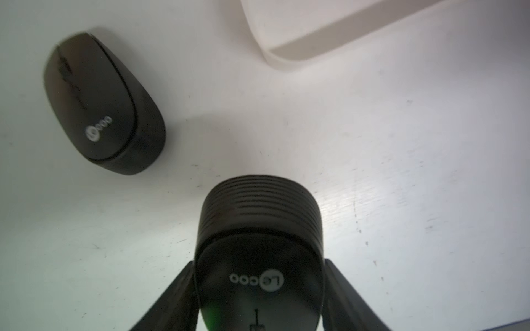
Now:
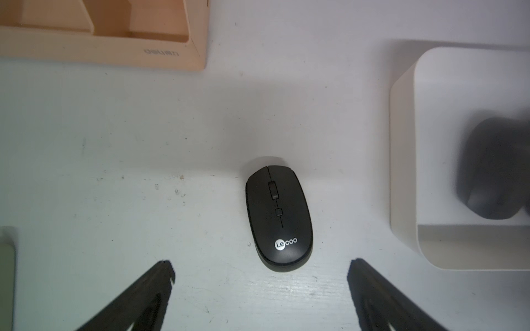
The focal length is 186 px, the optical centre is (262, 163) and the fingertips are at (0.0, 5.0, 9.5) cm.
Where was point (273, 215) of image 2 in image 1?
[72, 99]
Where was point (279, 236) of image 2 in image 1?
[86, 123]
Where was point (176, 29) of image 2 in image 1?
out of view
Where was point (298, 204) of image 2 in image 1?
[98, 69]
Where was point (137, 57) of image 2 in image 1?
out of view
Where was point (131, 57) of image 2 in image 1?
out of view
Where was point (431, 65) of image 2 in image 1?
out of view
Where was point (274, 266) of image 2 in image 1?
[112, 165]
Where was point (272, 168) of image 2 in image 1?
[63, 45]
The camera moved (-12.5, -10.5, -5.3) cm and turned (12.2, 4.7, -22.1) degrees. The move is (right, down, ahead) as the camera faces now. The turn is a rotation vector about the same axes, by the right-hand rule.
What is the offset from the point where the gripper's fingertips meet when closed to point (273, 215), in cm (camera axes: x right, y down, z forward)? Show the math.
Match in image 1: (72, 99)
Lens distortion: small
With the camera's turn undone = (72, 99) rotated by (-12.2, -4.7, 22.1) degrees = (89, 69)
Shift in x = 89 - 273 = -184 px
Pixels from centre = 89 - 262 = -173 px
Depth = (focal length * move right - pixels from centre * move ahead) / shift = (186 * (-12.5) - (-173) * (-5.3)) / (-184) = (-2325 - 916.9) / (-184) = -3241.9 / (-184) = 17.6 cm
Right of the camera ~ 1.1 cm
Down from the camera ~ 4.6 cm
Offset = (right, down, depth) - fingertips = (1.1, 4.6, 17.6) - (0.0, 5.0, 9.5) = (1.1, -0.4, 8.1) cm
Would the fingertips close on that exact spot? no
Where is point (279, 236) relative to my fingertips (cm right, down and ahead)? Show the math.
Match in image 1: (86, 123)
Lens distortion: small
With the camera's turn undone = (86, 123) rotated by (-12.2, -4.7, 22.1) degrees = (89, 94)
Shift in x = 89 - 279 = -190 px
Pixels from centre = 89 - 262 = -173 px
Depth = (focal length * move right - pixels from centre * move ahead) / shift = (186 * (-12.5) - (-173) * (-5.3)) / (-190) = (-2325 - 916.9) / (-190) = -3241.9 / (-190) = 17.1 cm
Right of the camera ~ 1.6 cm
Down from the camera ~ 6.3 cm
Offset = (right, down, depth) - fingertips = (1.6, 6.3, 17.1) - (0.0, 5.0, 9.5) = (1.6, 1.3, 7.6) cm
Would the fingertips close on that exact spot? no
